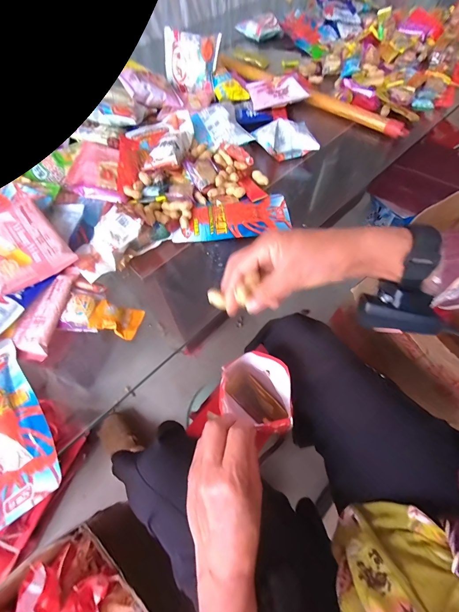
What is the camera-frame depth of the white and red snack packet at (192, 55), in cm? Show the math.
Edge pixels: (189, 32), (189, 92)
Real span across the line of sight ≈ 13.3 cm
Span in the image = 92 − 32 = 60 px
Focal length ≈ 280 px
Depth = focal length × real span / span in the image = 280 × 13.3 / 60 = 62.1 cm
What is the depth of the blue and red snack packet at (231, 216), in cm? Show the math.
Edge pixels: (171, 235), (289, 215)
Real span across the line of sight ≈ 20.3 cm
Span in the image = √((289 − 171)² + (235 − 215)²) = 120 px
Depth = focal length × real span / span in the image = 280 × 20.3 / 120 = 47.4 cm
